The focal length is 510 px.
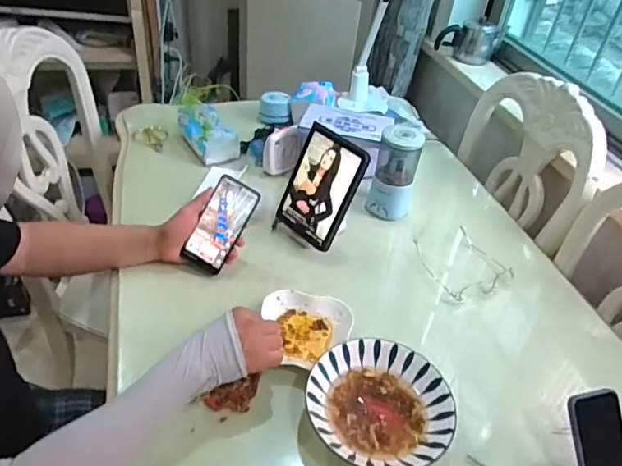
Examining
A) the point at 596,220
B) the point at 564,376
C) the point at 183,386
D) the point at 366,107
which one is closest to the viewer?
the point at 183,386

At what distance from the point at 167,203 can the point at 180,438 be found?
610 mm

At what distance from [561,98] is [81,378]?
1.402 meters

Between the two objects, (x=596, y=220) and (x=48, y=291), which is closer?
(x=596, y=220)

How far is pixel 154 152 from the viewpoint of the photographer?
113.3 cm

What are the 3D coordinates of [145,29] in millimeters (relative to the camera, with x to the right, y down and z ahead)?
(-536, -663, 1638)

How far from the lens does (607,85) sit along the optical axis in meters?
1.358

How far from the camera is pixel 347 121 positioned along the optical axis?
1.081m

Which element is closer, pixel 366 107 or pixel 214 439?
pixel 214 439

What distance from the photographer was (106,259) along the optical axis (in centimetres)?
84.7

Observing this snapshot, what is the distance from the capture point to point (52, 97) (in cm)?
173.2

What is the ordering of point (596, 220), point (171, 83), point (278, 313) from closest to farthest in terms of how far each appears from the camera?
1. point (278, 313)
2. point (596, 220)
3. point (171, 83)

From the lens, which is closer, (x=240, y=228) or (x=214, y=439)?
(x=214, y=439)

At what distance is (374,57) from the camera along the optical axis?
164.0 cm

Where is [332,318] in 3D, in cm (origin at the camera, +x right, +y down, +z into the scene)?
(3.4, 13.5, 79.7)

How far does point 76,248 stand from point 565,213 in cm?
90.2

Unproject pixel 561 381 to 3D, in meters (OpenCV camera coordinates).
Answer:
(0.557, 0.330, 1.123)

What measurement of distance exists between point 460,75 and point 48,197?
3.851 ft

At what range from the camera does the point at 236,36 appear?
1.795 metres

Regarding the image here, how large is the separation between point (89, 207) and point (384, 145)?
1.096 metres

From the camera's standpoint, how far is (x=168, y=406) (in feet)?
1.918

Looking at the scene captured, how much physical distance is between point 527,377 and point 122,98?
1503mm

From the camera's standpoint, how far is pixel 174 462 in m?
0.624
